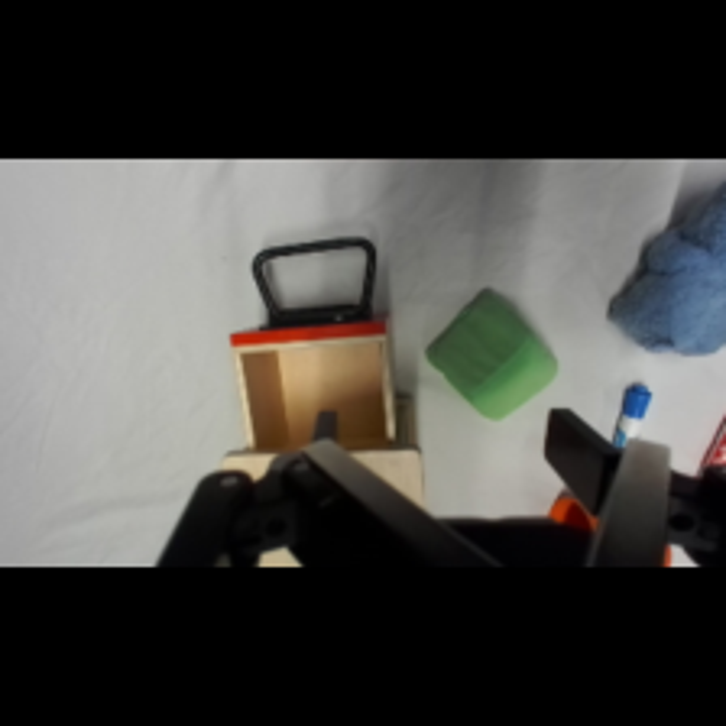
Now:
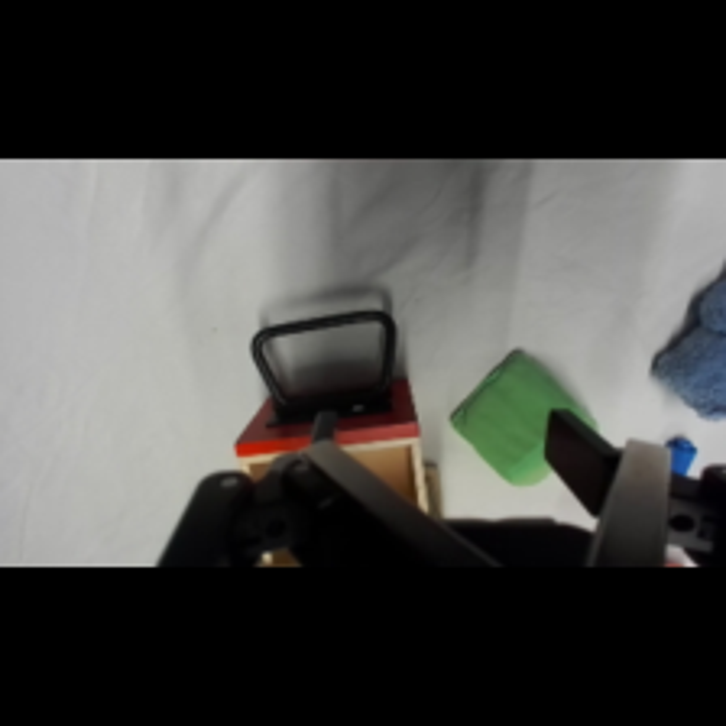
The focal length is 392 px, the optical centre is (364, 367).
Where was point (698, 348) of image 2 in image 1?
[644, 288]
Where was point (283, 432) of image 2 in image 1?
[273, 331]
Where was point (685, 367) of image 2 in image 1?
[632, 306]
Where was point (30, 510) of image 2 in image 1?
[51, 420]
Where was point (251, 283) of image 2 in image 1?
[257, 217]
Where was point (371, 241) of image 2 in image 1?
[361, 183]
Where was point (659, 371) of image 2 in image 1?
[613, 313]
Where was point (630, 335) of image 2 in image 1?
[587, 280]
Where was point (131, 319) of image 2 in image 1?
[154, 244]
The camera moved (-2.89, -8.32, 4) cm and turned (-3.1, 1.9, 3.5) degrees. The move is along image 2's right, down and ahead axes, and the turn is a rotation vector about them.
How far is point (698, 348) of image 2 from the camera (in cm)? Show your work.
Same point in image 1: (644, 288)
Lens distortion: small
Corrected for the turn = (644, 288) rotated by (3.1, -1.9, -3.5) degrees = (623, 251)
Parallax in y = 251 − 348 = -97 px
Pixels from centre = 251 − 367 = -116 px
Depth = (focal length × move down − pixels from centre × move ahead) / parallax = (392 × (-8.32) − (-116) × 4) / (-97) = (-3261.44 − (-464)) / (-97) = -2797.44 / (-97) = 28.8 cm
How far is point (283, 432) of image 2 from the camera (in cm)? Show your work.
Same point in image 1: (273, 331)
Lens distortion: small
Corrected for the turn = (273, 331) rotated by (3.1, -1.9, -3.5) degrees = (256, 315)
Parallax in y = 315 − 432 = -117 px
Pixels from centre = 315 − 367 = -52 px
Depth = (focal length × move down − pixels from centre × move ahead) / parallax = (392 × (-8.32) − (-52) × 4) / (-117) = (-3261.44 − (-208)) / (-117) = -3053.44 / (-117) = 26.1 cm
